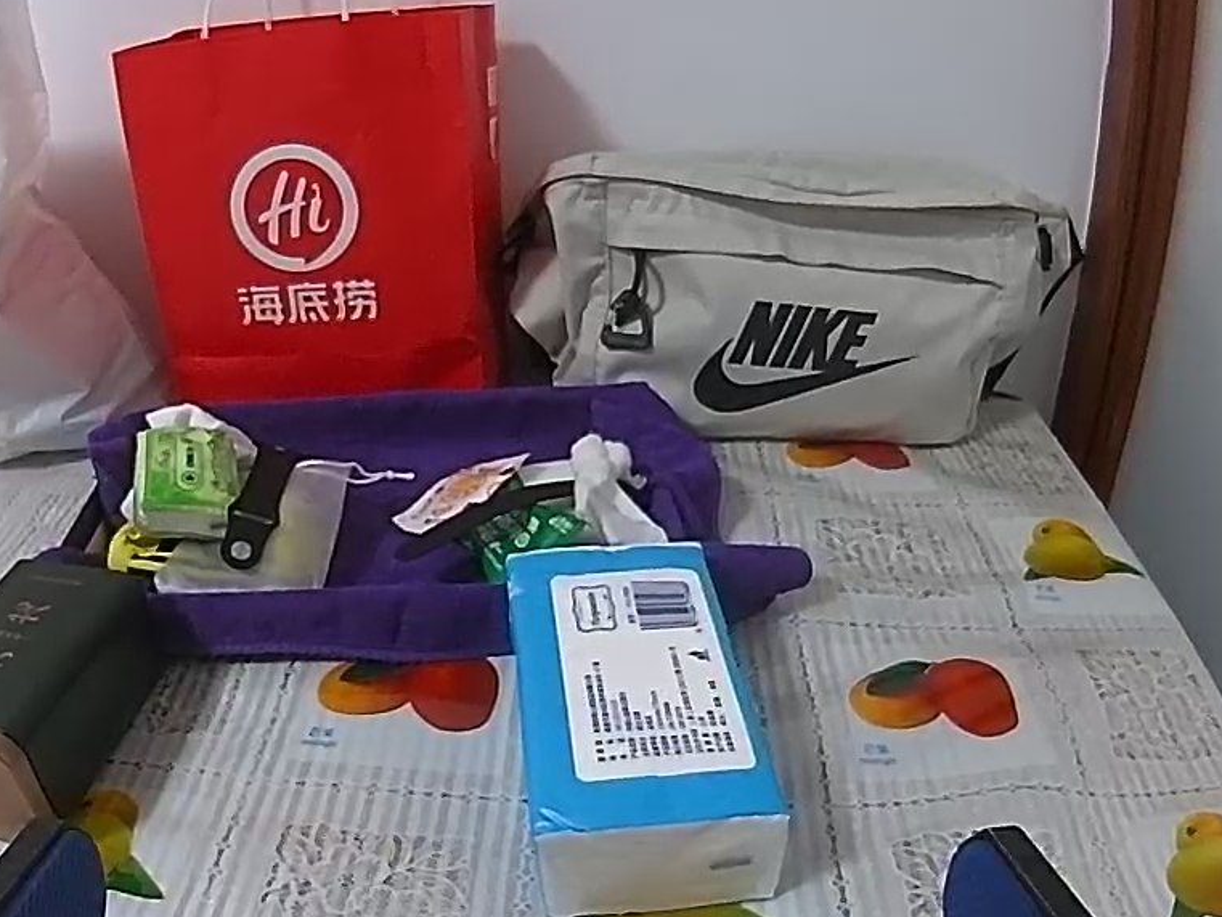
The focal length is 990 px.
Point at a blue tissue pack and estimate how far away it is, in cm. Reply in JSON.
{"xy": [649, 720], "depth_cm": 35.8}
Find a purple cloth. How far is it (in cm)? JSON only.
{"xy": [410, 615], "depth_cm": 46.1}
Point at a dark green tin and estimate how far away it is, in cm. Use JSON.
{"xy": [23, 697], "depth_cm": 36.5}
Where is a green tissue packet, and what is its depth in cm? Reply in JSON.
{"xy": [183, 472], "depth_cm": 50.1}
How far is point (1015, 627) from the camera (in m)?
0.48
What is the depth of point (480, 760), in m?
0.42
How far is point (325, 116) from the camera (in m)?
0.56
